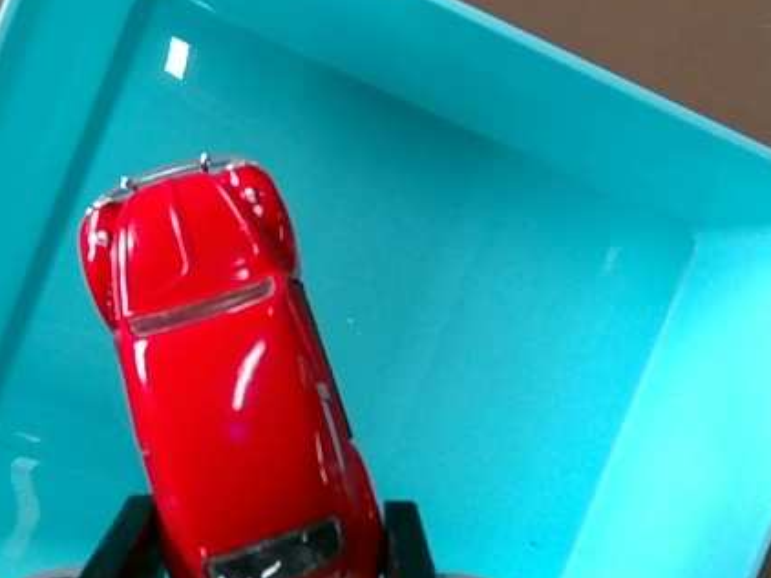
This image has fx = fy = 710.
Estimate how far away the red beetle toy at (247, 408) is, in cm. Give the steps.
Real size: about 3.9 cm
Edge pixels: (138, 443), (333, 381)
Size in pixels = sqrt((333 - 138)^2 + (443 - 381)^2) = 205 px
Depth = focal length * real size / size in pixels = 710 * 3.9 / 205 = 13.5 cm
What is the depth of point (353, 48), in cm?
30.1
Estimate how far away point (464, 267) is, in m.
0.34
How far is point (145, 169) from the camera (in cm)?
32.3
